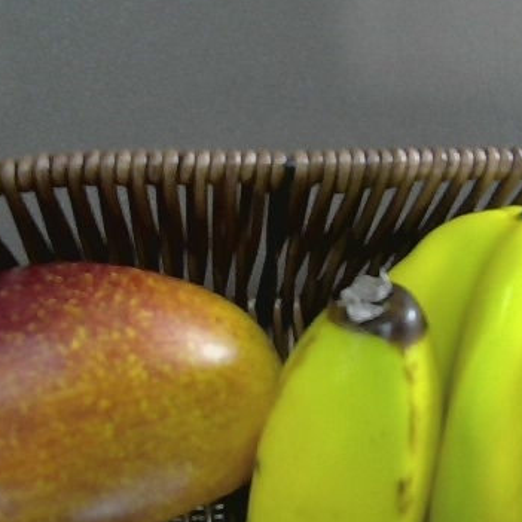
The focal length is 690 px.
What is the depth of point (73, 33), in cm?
18.1
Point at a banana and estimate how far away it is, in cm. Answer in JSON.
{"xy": [351, 429], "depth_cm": 12.0}
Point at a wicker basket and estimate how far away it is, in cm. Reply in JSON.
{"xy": [269, 228], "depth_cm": 16.2}
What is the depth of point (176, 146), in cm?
18.7
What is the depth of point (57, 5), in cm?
17.9
